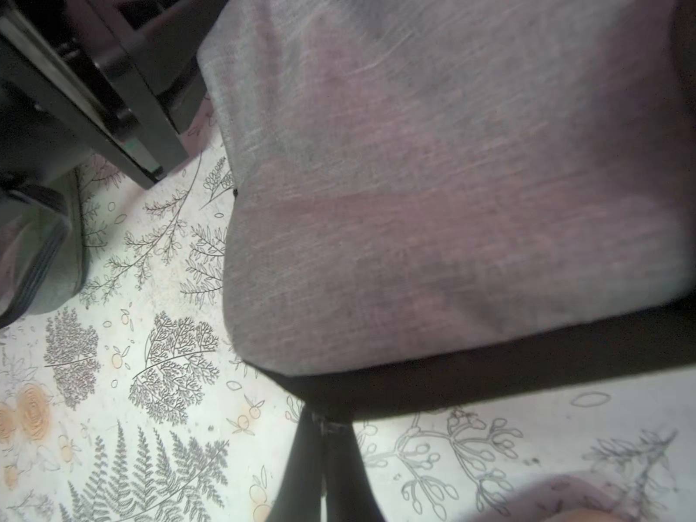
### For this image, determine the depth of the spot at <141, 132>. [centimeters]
About 11.0 cm.

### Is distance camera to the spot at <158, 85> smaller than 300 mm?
Yes

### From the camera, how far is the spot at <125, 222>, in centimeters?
Estimated at 17.4 cm.

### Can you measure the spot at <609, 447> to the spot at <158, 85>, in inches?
Straight line: 7.9 in.

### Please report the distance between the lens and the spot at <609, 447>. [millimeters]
About 110 mm from the camera.

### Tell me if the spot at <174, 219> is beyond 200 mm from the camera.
No

